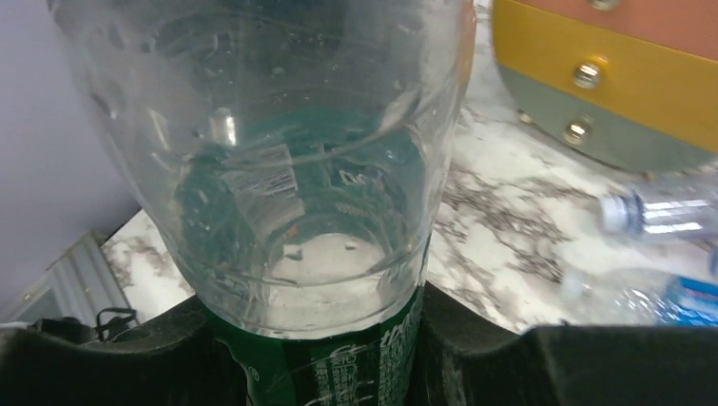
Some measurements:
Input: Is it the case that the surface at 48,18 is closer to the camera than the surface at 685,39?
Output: No
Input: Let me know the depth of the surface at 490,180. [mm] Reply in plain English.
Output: Roughly 483 millimetres.
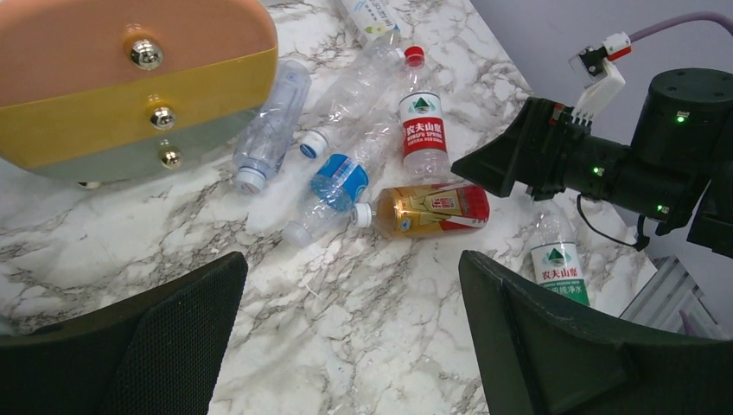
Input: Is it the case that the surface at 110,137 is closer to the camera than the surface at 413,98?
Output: Yes
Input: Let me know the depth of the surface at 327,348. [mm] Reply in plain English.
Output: Roughly 433 millimetres.
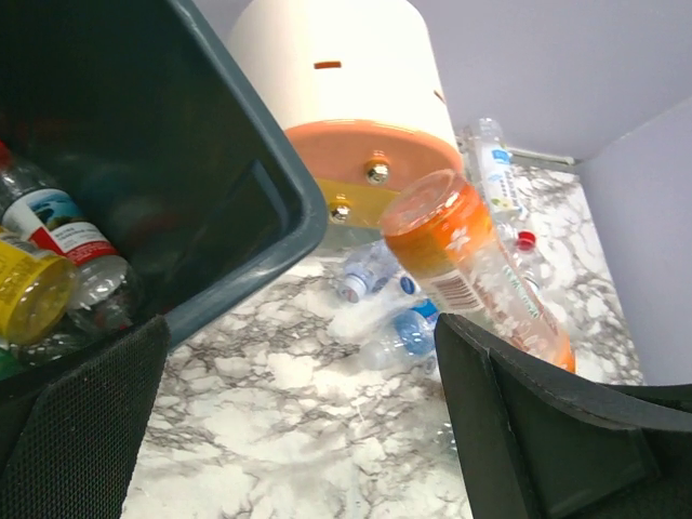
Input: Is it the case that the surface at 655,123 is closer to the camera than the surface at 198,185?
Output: No
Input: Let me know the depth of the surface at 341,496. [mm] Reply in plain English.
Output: Roughly 507 millimetres.
